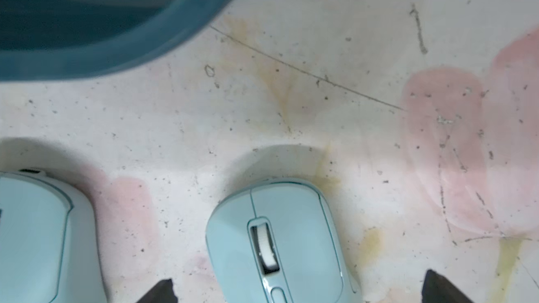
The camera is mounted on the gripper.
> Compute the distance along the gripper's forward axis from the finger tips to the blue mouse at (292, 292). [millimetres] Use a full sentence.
Ignoring sideways offset, the blue mouse at (292, 292) is ahead of the fingertips along the tool axis by 14 mm.
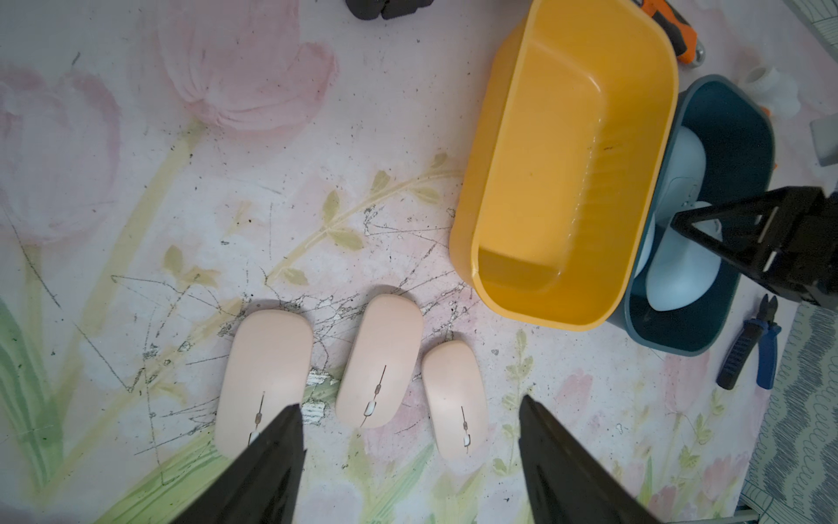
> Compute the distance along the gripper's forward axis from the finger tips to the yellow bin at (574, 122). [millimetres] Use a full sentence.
Ignoring sideways offset, the yellow bin at (574, 122) is ahead of the fingertips along the tool axis by 259 mm.
